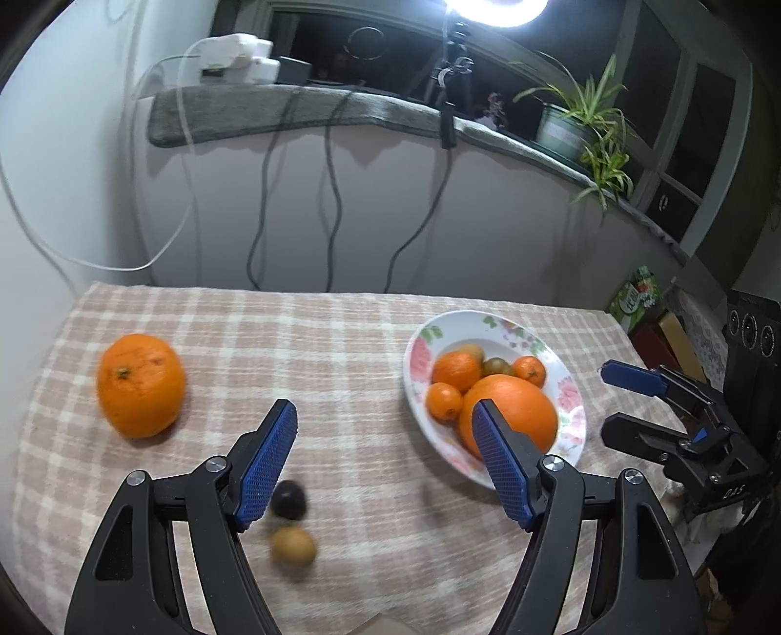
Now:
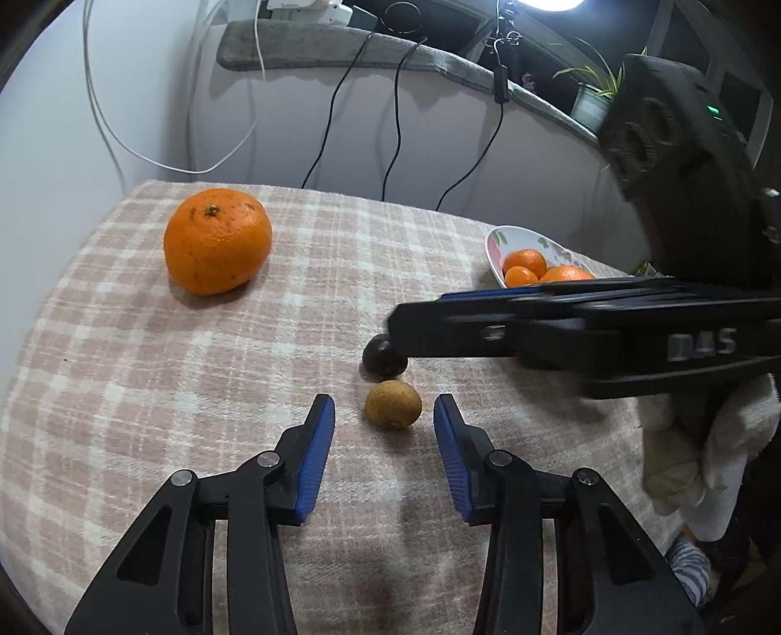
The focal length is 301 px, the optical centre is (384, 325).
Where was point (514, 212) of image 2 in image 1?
[476, 259]
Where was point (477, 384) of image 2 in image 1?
[386, 514]
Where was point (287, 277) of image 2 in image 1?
[207, 412]
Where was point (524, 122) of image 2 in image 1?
[480, 163]
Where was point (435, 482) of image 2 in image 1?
[335, 605]
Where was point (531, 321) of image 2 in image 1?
moved
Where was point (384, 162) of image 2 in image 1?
[328, 229]
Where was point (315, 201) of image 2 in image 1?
[240, 308]
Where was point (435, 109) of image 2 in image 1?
[377, 163]
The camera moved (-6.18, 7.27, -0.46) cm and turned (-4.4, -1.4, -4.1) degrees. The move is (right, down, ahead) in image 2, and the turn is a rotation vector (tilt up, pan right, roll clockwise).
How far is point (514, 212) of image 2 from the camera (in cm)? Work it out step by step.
In image 1: (476, 259)
Lens distortion: too large to triangulate
Depth ≈ 53.5 cm
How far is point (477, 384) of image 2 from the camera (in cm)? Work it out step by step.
In image 1: (386, 514)
Lens distortion: too large to triangulate
Depth ≈ 18.3 cm
